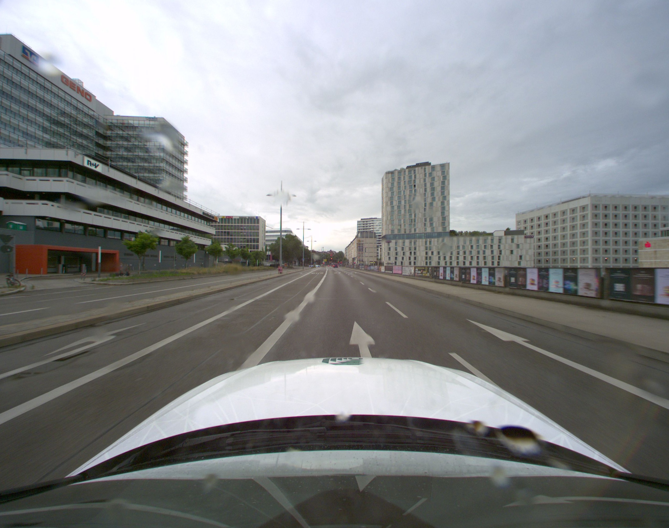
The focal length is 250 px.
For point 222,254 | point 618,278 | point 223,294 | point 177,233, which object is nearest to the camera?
point 618,278

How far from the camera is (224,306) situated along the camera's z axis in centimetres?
959

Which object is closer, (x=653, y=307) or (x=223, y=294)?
(x=653, y=307)

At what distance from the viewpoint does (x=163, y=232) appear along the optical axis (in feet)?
191

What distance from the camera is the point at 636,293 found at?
21.5ft

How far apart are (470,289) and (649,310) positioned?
664 centimetres

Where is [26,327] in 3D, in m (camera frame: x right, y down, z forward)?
(-7.12, 1.47, 5.70)

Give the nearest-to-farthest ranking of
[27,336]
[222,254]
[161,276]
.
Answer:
[27,336], [161,276], [222,254]

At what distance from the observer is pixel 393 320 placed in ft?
22.2

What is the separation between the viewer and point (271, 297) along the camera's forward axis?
11.9 metres

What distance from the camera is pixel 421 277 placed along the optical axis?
71.7 ft

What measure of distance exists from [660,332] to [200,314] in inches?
435

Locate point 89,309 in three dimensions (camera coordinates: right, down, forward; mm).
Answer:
(-8126, 1520, 8148)

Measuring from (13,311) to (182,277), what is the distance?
2370cm

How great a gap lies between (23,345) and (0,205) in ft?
159

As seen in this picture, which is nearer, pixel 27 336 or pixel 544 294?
pixel 27 336

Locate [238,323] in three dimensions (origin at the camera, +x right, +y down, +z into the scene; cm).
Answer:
(-263, 158, 653)

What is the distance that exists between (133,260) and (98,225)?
11256mm

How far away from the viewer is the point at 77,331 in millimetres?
6233

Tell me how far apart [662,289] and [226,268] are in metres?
50.1

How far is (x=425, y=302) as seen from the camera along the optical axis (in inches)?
387

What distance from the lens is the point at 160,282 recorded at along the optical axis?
26181 millimetres

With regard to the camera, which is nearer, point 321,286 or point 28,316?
point 28,316
